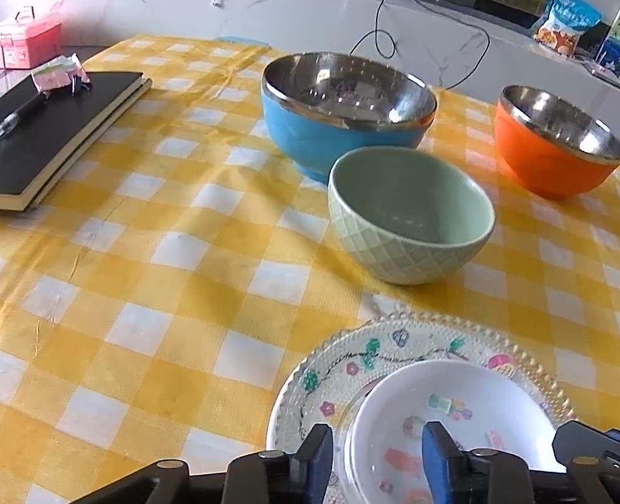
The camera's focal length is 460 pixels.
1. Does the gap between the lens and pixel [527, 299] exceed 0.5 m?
No
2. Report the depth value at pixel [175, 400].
19.8 cm
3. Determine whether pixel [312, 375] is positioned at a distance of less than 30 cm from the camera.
Yes
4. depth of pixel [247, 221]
29.1 cm
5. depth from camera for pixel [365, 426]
17.7 cm
